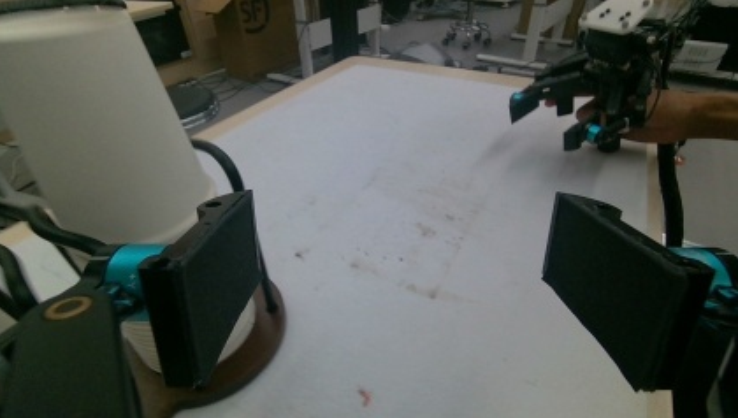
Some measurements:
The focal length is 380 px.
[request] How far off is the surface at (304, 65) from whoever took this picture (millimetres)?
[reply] 2321
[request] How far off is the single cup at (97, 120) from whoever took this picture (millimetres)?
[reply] 145
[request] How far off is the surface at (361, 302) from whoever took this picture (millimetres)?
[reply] 281
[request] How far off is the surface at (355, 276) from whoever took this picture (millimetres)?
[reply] 302
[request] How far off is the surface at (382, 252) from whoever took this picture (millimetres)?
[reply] 324
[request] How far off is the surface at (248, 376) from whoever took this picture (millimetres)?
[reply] 229
